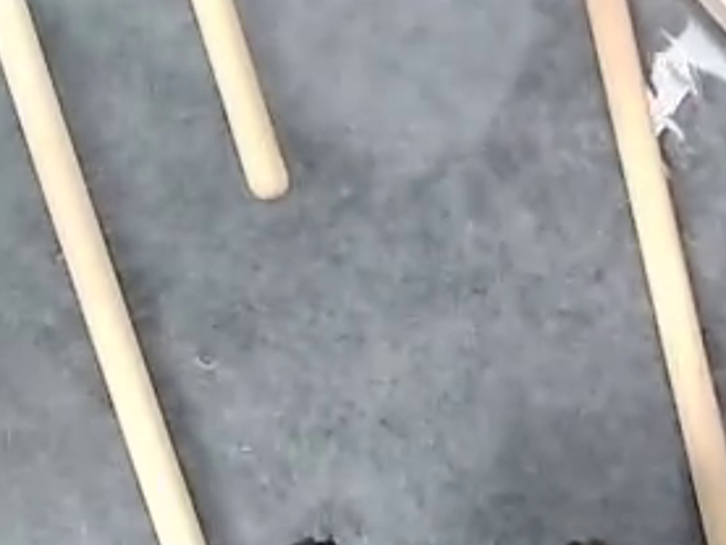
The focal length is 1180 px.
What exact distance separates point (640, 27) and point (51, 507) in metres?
0.11

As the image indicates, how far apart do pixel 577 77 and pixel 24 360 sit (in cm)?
9.1

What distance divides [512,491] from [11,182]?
8.6cm

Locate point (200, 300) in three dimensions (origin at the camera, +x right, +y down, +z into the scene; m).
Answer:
(-0.024, 0.004, 0.175)

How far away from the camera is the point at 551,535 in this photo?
168 millimetres

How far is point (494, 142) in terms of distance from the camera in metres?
0.18

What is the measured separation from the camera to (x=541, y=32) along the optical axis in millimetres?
179

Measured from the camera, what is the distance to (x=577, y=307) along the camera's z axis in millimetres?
173

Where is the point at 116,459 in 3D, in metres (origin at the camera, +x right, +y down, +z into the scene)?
(-0.036, 0.027, 0.172)

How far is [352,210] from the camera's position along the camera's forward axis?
0.18m

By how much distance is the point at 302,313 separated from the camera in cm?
17.4

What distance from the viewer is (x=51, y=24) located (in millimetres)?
181

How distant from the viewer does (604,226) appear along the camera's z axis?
6.87 inches

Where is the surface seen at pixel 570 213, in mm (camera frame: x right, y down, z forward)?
(31, -9, 175)

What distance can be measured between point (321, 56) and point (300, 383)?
1.91 inches

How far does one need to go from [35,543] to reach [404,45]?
0.09m

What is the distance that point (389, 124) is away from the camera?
0.582 feet

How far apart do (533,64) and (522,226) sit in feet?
0.08
